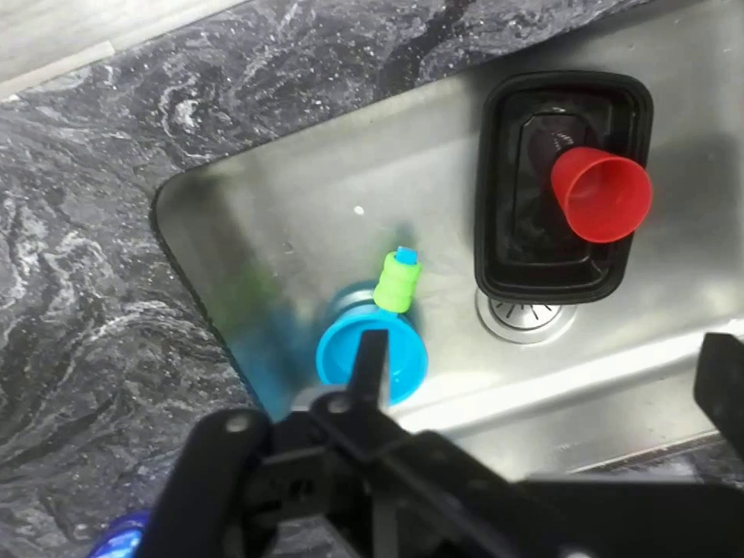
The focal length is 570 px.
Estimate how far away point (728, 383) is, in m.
0.144
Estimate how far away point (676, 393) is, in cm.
60.8
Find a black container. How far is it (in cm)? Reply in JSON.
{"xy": [559, 280], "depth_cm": 59.1}
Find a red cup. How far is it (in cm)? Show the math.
Pixel: (606, 198)
Edge pixels: (552, 182), (647, 212)
Size in the image = sqrt((647 - 552)**2 + (212 - 182)**2) = 100 px
Actual size ~ 8.8 cm
Distance from the camera = focal length * actual size / size in the image = 570 * 8.8 / 100 = 50.2 cm
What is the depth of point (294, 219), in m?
0.581
